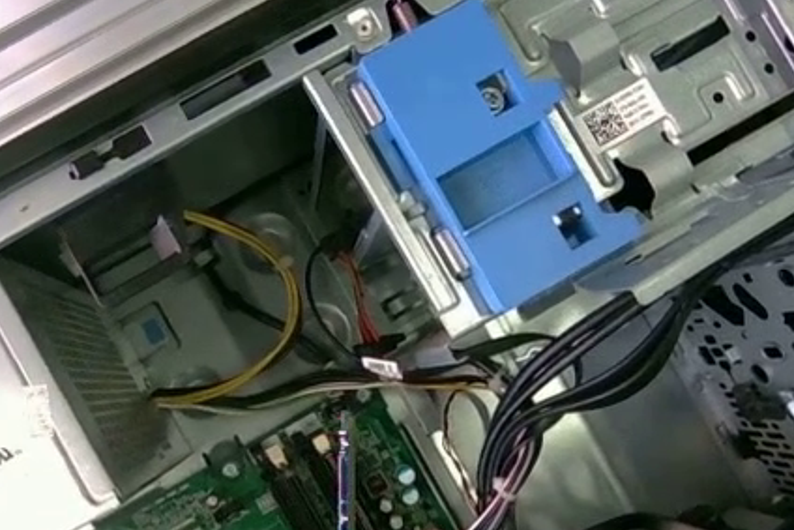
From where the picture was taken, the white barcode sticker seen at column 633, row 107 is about 213 mm away.
